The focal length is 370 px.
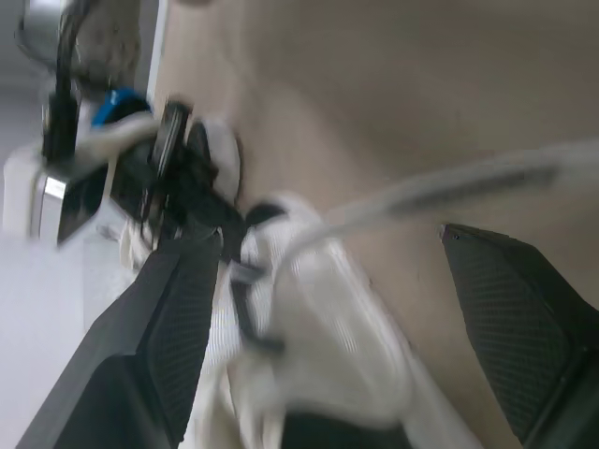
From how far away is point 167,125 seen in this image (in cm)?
20.8

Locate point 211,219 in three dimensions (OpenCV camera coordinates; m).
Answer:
(-0.058, -0.003, 0.235)

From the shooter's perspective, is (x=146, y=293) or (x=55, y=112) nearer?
(x=146, y=293)

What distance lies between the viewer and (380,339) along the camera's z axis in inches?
5.69

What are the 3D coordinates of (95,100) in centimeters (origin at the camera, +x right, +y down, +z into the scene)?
(-14.6, -8.7, 25.8)

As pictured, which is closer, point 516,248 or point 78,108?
point 516,248

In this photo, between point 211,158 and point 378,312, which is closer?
point 378,312

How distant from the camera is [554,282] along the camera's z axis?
0.07m

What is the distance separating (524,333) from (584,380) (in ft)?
0.04

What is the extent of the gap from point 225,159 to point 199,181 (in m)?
0.06

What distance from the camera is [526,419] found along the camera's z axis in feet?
0.22

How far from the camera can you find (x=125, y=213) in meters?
0.24

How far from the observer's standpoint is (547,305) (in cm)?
6.3

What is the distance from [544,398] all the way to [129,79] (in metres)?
0.30

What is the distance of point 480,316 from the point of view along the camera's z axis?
8.4cm

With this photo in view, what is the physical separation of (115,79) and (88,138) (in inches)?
3.45

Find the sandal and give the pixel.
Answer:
(317, 326)

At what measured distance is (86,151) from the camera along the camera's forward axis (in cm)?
19.4
